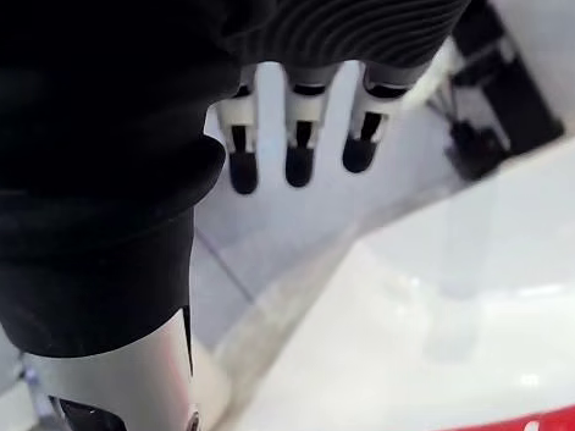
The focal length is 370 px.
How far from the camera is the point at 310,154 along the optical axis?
0.566ft

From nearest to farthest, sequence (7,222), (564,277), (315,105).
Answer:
(7,222), (315,105), (564,277)

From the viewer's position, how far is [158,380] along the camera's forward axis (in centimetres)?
7.0

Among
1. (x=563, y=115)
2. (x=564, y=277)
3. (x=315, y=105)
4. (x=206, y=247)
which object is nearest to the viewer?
(x=315, y=105)

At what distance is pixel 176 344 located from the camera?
72 millimetres

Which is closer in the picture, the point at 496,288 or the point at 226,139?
the point at 226,139

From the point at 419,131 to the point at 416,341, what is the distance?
0.883 feet

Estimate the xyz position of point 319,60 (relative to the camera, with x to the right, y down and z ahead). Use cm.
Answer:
(0.7, -3.3, 7.8)

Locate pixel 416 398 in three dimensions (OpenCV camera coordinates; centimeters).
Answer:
(11.3, 16.0, 31.6)

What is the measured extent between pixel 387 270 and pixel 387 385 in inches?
6.37

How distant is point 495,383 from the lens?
29.0cm

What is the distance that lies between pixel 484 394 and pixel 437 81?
334 mm

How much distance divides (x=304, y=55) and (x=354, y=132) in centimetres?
7.4

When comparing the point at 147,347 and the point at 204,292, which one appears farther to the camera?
the point at 204,292

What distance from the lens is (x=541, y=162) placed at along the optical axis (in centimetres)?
34.9

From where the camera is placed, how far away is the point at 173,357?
0.071 meters

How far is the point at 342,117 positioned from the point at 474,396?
1.274ft

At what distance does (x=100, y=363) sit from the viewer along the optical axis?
0.064 metres

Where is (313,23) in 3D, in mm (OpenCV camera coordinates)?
(5, -35, 68)

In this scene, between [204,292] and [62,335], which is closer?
[62,335]

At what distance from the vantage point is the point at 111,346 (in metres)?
0.065

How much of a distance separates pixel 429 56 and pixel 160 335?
86 mm

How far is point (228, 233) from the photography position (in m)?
0.775
